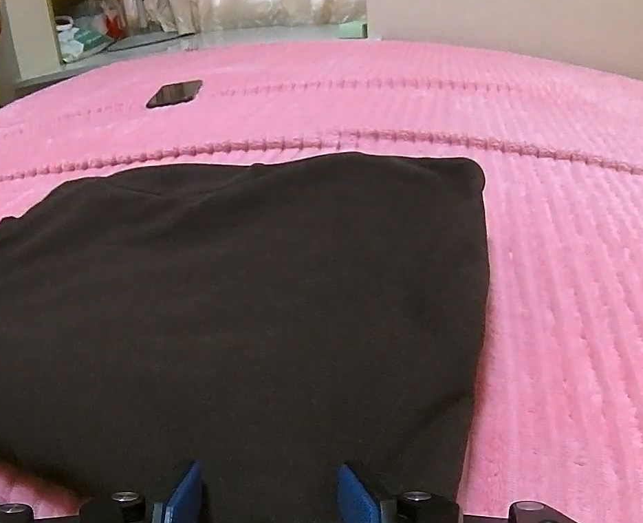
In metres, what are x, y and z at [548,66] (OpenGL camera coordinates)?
(0.559, 0.497, -1.118)

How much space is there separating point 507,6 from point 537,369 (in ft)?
4.211

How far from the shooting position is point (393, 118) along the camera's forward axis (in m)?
0.636

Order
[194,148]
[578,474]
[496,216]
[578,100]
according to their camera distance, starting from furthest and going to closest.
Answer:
[578,100]
[194,148]
[496,216]
[578,474]

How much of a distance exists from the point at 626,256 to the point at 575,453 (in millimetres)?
213

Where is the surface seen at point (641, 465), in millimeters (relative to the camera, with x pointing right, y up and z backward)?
(149, -84, -188)

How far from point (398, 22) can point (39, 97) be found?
0.973 m

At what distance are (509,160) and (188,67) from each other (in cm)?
87.4

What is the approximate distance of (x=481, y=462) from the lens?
0.195 metres

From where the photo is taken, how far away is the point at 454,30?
1.295 meters

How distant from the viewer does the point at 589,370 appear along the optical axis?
0.242 m

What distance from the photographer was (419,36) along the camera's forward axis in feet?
4.381

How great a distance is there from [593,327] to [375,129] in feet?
1.257

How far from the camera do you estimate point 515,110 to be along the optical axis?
2.273ft

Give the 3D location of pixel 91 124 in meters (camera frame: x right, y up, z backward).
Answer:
(-0.365, 0.237, -0.760)

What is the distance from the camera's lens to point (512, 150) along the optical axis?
0.544 metres

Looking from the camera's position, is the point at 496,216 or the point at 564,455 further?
the point at 496,216

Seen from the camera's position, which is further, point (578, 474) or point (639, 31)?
point (639, 31)

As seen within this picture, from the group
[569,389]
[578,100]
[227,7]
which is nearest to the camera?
[569,389]

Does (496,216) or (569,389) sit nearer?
(569,389)

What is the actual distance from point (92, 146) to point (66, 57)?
1.677 m

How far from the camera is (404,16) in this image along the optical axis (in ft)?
4.319

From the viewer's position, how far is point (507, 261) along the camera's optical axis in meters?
0.330
